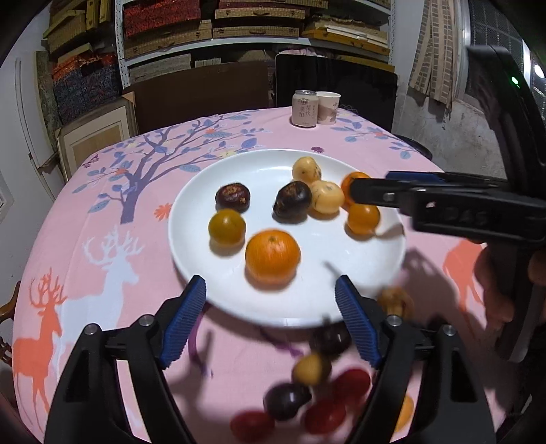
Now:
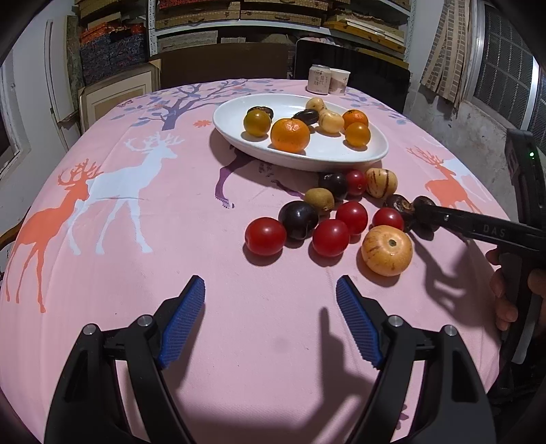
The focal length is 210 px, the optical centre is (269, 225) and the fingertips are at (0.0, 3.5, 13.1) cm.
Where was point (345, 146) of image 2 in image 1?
[346, 234]
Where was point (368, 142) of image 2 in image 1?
[376, 228]
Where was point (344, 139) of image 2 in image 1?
[345, 221]
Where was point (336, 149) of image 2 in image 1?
[336, 248]
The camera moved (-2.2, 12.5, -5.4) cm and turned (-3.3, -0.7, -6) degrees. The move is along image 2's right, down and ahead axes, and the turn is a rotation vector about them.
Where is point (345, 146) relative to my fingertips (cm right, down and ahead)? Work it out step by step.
In image 1: (346, 234)
Lens distortion: too large to triangulate
Depth by eye ≈ 28.1 cm
Right of the camera ≈ 11.1 cm
Down from the camera ≈ -11.7 cm
Offset = (right, down, depth) − fingertips = (11.1, -11.7, 28.1) − (0.0, 3.5, 13.1) = (11.1, -15.2, 15.0) cm
Between the fingers? no
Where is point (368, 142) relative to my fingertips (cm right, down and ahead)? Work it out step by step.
In image 1: (376, 228)
Lens distortion: too large to triangulate
Depth by eye ≈ 27.0 cm
Right of the camera ≈ 14.5 cm
Down from the camera ≈ -12.2 cm
Offset = (right, down, depth) − fingertips = (14.5, -12.2, 27.0) − (0.0, 3.5, 13.1) = (14.5, -15.7, 13.9) cm
Between the fingers? no
